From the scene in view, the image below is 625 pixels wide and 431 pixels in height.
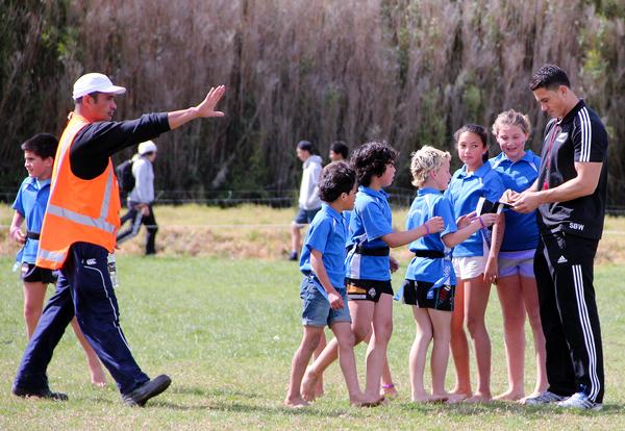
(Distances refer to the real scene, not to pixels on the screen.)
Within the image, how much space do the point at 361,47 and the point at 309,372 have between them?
33922 mm

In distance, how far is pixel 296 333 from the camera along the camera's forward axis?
2331cm

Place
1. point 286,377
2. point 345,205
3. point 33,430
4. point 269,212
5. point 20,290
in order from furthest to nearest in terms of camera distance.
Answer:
point 269,212
point 20,290
point 286,377
point 345,205
point 33,430

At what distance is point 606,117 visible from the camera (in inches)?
1960

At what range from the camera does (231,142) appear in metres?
49.7

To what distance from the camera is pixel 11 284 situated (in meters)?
30.5

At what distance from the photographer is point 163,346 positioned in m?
21.6

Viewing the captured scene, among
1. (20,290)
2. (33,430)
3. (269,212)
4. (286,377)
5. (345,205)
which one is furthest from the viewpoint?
(269,212)

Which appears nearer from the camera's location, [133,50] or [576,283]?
[576,283]

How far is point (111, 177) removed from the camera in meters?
14.9

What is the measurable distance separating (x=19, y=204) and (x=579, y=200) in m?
5.03

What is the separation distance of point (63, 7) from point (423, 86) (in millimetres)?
8709

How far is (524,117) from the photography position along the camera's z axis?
643 inches

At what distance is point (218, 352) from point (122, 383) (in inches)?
269

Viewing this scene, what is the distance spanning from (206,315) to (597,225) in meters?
11.7

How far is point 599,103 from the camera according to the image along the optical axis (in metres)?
49.4

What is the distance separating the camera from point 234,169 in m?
49.3

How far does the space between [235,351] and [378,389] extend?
6252mm

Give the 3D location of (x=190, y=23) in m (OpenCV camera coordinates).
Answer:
(-2.70, -4.24, 47.75)

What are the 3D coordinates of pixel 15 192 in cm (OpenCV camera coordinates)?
(-614, -48, 4469)

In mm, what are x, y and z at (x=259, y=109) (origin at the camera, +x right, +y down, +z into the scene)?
(-1188, -2387, 48844)

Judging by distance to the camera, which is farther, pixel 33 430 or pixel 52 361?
pixel 52 361
